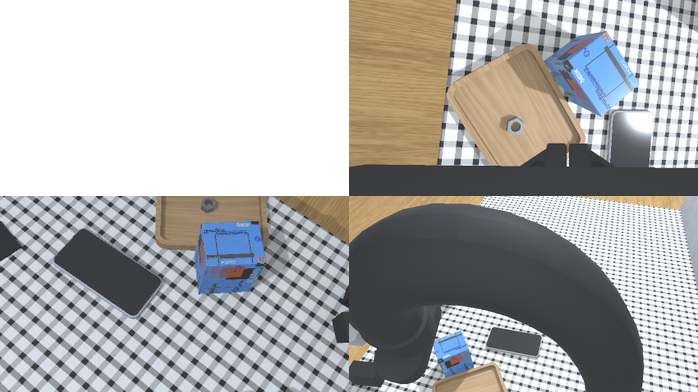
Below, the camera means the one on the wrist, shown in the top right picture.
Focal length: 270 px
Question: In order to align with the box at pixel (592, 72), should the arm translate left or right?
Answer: right

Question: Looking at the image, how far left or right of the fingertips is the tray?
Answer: left: 7.1 centimetres

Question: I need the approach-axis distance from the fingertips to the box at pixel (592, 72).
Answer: 17.2 centimetres

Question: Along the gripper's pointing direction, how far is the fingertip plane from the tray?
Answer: 21.9 centimetres

